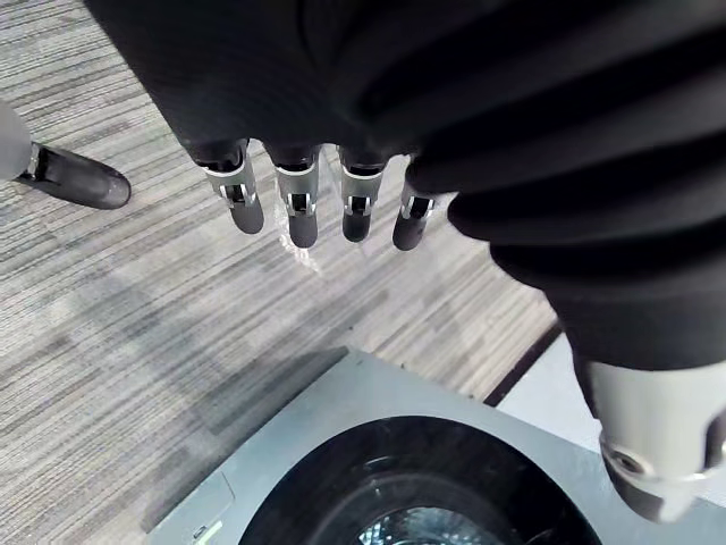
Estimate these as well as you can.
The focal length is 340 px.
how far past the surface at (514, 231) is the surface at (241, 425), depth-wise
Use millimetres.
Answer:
635
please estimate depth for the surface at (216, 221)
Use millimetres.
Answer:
619
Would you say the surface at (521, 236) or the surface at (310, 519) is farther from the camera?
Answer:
surface at (310, 519)
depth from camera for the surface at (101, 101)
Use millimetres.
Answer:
511
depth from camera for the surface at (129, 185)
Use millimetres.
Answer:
535
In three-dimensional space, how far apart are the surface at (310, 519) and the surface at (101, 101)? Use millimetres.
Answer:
675
